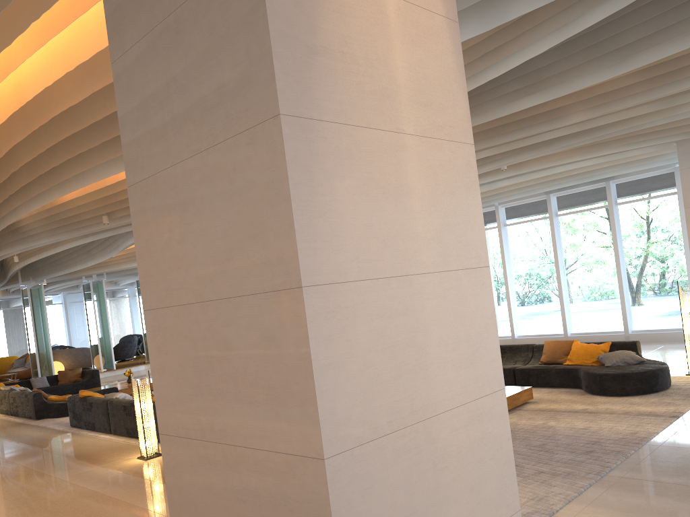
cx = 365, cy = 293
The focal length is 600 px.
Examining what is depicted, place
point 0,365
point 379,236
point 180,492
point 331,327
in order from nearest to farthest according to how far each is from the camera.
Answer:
point 331,327, point 379,236, point 180,492, point 0,365

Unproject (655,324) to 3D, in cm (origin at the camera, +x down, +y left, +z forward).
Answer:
(66, -613, 1264)

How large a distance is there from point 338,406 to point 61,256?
16.6m

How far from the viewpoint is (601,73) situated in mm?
5594

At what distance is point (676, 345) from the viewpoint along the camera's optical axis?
38.3 ft

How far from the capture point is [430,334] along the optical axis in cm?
265

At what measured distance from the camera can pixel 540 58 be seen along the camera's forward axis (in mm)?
5728

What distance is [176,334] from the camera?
2795 mm

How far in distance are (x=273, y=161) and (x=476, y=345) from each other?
1.34m

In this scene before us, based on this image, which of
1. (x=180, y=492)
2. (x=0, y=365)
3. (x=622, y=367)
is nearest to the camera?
(x=180, y=492)

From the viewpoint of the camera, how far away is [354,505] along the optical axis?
87.7 inches

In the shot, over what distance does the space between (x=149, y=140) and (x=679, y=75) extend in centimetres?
561

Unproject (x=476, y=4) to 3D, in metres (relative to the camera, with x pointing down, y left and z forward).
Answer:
(-2.00, -0.77, 4.14)

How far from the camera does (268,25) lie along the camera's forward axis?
214 centimetres

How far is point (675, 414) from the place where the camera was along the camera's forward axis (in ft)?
22.0

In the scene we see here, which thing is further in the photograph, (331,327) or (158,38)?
(158,38)

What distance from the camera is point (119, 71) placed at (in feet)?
9.67

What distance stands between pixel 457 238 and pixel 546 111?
5002 millimetres

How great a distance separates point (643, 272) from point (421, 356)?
11.6m

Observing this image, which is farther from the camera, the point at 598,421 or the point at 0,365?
the point at 0,365

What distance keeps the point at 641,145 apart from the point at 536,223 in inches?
200

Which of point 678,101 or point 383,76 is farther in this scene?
point 678,101

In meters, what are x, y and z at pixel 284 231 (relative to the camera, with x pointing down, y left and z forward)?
(-0.22, 0.30, 2.18)
